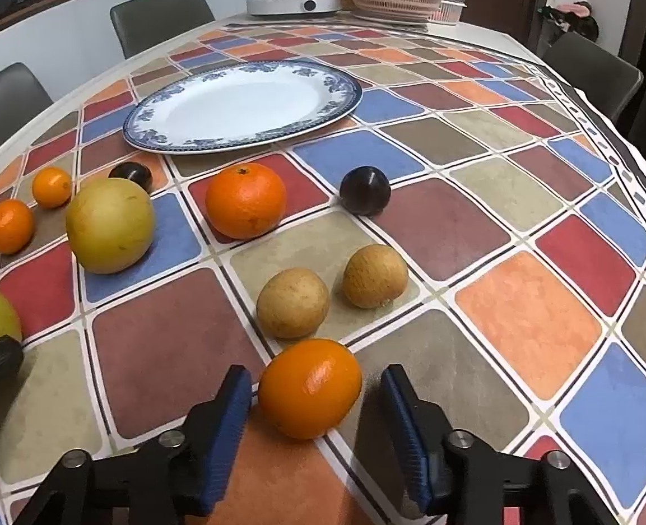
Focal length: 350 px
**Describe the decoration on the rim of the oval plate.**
blue floral pattern

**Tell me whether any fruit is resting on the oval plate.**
No, the oval plate is empty.

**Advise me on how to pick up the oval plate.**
Grip it firmly by the rim and keep it level, since it could break if dropped.

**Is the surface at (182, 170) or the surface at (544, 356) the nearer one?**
the surface at (544, 356)

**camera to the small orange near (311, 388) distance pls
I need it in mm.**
approx. 97 mm

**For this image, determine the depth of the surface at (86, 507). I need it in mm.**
approx. 46 mm

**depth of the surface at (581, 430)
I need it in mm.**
approx. 105 mm

